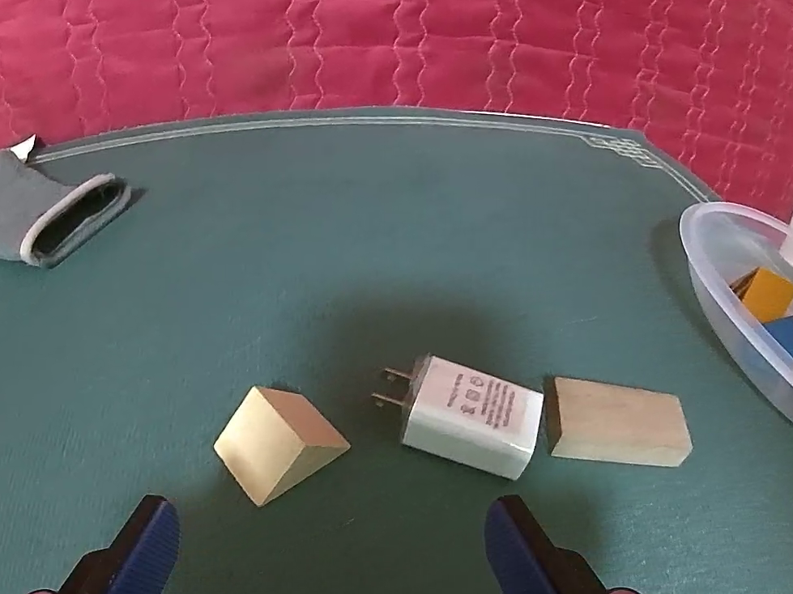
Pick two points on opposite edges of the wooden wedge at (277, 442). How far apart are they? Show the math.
True span ≈ 3.4 cm
Edges: (245, 397), (304, 479)
Apparent span = √((304 - 245)² + (479 - 397)²) = 101 px
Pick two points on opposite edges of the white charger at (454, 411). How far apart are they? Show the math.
True span ≈ 4.5 cm
Edges: (406, 395), (536, 440)
Apparent span = √((536 - 406)² + (440 - 395)²) = 138 px
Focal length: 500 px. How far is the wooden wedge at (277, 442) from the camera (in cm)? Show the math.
Depth = focal length · true span / apparent span = 500 · 3.4 / 101 = 16.8 cm
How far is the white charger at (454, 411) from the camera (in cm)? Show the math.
Depth = focal length · true span / apparent span = 500 · 4.5 / 138 = 16.3 cm
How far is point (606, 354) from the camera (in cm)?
20.6
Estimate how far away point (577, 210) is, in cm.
30.2
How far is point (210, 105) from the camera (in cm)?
40.2
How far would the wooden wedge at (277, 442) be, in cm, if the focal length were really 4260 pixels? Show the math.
Depth = focal length · true span / apparent span = 4260 · 3.4 / 101 = 143.4 cm
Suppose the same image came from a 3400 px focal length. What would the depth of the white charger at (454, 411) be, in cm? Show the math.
Depth = focal length · true span / apparent span = 3400 · 4.5 / 138 = 110.9 cm
